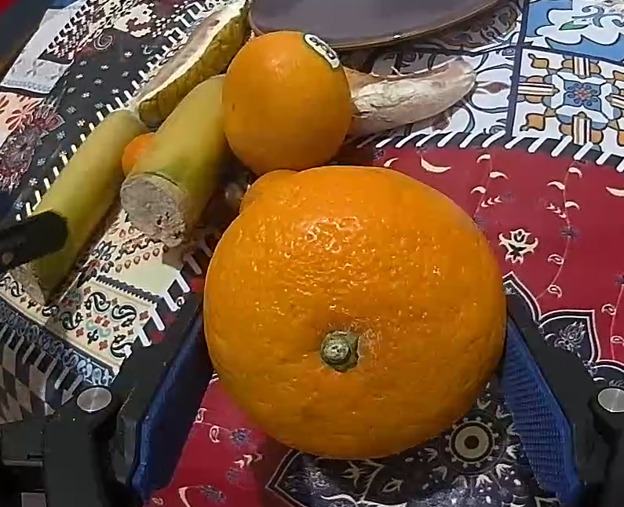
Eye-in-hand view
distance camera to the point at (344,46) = 0.24 m
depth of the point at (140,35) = 0.35 m
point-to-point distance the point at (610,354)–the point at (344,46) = 0.20 m
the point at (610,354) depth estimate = 0.14 m
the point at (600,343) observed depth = 0.14 m
